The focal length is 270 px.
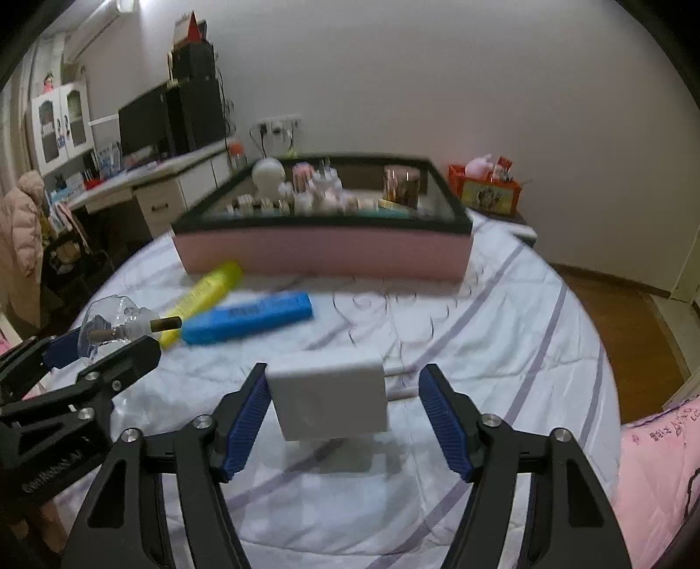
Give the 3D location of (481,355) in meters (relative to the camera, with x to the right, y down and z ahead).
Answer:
(0.091, 0.037, 0.162)

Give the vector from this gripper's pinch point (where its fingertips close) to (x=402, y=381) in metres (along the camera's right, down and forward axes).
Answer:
(0.034, 0.012, 0.025)

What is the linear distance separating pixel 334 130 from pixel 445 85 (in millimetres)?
588

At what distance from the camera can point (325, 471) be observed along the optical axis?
0.379ft

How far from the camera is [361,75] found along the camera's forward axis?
912 mm

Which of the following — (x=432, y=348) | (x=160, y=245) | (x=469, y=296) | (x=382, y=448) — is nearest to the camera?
(x=382, y=448)

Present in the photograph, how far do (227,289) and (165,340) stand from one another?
0.072 metres

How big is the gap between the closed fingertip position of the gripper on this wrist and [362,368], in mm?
34

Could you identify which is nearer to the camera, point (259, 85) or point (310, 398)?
point (310, 398)

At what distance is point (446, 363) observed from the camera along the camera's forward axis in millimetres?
161

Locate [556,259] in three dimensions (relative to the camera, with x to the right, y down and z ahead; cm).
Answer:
(135.4, -26.1, 132.3)

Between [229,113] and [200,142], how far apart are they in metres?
0.294

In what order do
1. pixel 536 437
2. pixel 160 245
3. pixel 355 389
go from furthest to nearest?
pixel 160 245 → pixel 355 389 → pixel 536 437

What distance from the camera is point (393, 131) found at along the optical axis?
1.083 metres

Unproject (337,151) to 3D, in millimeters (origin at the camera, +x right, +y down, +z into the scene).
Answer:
(-33, -736, 1194)

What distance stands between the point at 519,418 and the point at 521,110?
4.720 ft

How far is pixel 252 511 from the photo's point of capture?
0.096 m

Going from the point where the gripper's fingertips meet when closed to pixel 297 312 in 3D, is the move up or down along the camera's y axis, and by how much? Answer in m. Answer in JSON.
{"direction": "up", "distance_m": 0.028}

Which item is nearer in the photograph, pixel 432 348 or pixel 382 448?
pixel 382 448

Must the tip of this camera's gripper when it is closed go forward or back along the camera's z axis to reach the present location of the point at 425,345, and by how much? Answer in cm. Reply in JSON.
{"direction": "forward", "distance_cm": 4.3}

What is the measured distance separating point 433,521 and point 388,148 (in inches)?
53.45

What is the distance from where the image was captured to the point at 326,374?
0.319 ft

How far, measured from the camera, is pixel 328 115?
1.073 meters

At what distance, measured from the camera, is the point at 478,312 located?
191 millimetres

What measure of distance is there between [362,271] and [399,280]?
3.2cm

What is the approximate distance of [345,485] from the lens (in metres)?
0.110
